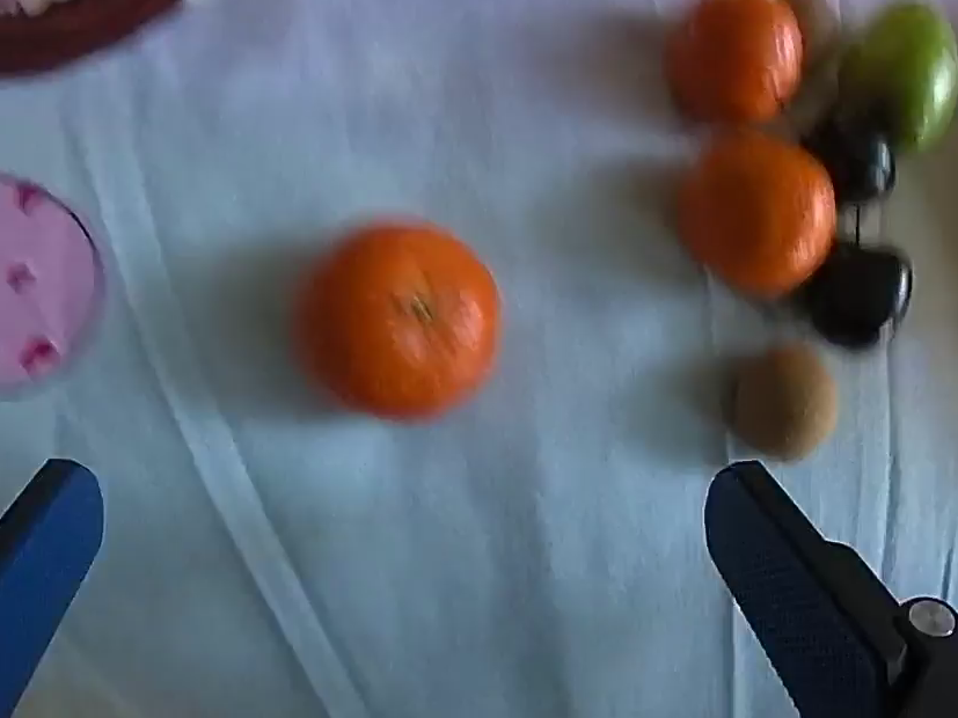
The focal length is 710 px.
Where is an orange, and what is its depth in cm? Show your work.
Position in the image: (401, 310)
Edges: (299, 311), (497, 329)
Size in the image = √((497 − 299)² + (329 − 311)²) = 199 px
Physical size ≈ 3.6 cm
Depth = focal length × physical size ÷ size in the image = 710 × 3.6 ÷ 199 = 12.8 cm
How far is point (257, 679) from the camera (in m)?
0.125
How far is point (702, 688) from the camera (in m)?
0.124
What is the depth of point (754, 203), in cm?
13.3
